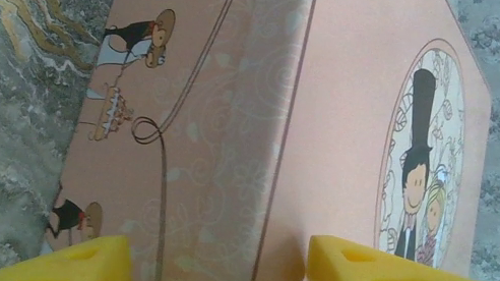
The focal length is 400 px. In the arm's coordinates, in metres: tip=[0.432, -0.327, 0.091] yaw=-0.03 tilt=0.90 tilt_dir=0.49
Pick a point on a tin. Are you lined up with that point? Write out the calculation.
Tin: at (219, 117)
Spot straight below the gripper: (218, 257)
Gap right in the image ≈ 0.005 m
Gap up in the image ≈ 0.032 m
Image right, in the arm's axes = (cos(yaw), sin(yaw)) = (cos(-0.03), sin(-0.03)) = (1.000, -0.030)
Image up, in the arm's axes = (-sin(yaw), cos(yaw)) = (0.030, 1.000)
Move = gap right × image right + gap up × image up = 0.005 × (1.000, -0.030) + 0.032 × (0.030, 1.000) = (0.006, 0.032) m
Target = tip + move = (0.432, -0.327) + (0.006, 0.032) = (0.438, -0.295) m
Length of the move = √(0.006² + 0.032²) = 0.033 m
Lined up (within 0.02 m)? 0.033 ≥ 0.02, so no
